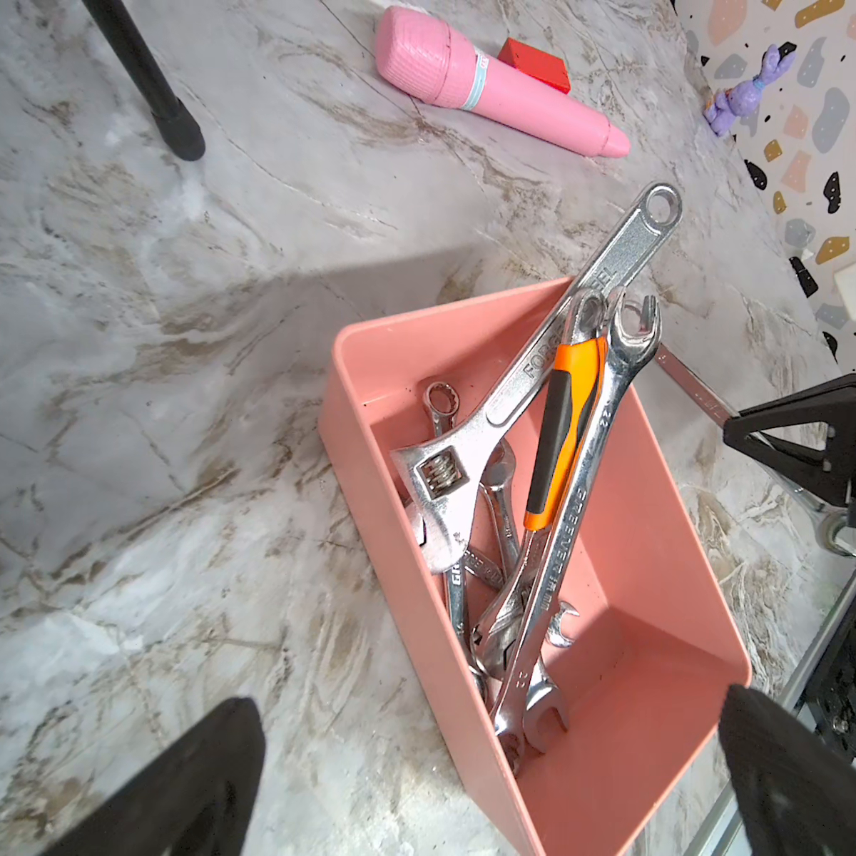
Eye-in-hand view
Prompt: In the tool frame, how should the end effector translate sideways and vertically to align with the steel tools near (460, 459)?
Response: 0.018 m to the left, then 0.033 m down

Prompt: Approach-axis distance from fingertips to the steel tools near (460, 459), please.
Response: 0.158 m

